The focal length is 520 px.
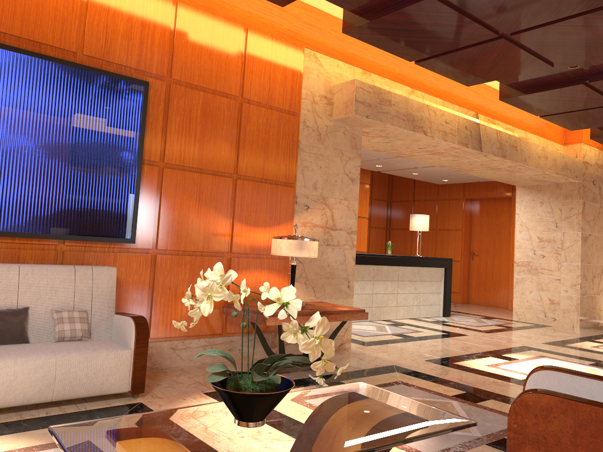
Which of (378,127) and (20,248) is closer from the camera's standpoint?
(20,248)

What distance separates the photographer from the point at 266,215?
218 inches

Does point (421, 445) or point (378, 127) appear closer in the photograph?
point (421, 445)

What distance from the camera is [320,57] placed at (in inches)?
242

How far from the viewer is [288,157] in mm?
5755

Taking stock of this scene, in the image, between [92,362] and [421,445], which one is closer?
[421,445]

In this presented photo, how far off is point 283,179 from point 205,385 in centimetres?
233

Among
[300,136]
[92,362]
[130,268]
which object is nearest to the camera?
[92,362]

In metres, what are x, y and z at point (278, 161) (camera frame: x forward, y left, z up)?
(5.67, 0.25, 0.47)

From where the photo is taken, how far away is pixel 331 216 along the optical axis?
621 cm

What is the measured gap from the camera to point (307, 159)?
19.6ft

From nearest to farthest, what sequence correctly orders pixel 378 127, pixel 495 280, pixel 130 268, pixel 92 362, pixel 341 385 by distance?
pixel 341 385, pixel 92 362, pixel 130 268, pixel 378 127, pixel 495 280

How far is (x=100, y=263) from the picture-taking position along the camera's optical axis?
4.43 meters

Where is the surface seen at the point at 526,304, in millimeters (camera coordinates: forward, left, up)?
(10475, -4510, -1997)

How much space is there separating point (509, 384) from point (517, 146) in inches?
177

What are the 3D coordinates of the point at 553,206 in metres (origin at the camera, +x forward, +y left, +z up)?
(10.24, -4.95, -0.02)

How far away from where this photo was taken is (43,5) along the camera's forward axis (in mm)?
4187

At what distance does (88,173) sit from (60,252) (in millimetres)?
675

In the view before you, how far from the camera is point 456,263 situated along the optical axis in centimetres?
1330

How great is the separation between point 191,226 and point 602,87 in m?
5.02

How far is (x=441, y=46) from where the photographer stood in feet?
17.2

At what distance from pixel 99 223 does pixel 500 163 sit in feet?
21.1

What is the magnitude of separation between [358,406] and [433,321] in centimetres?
754
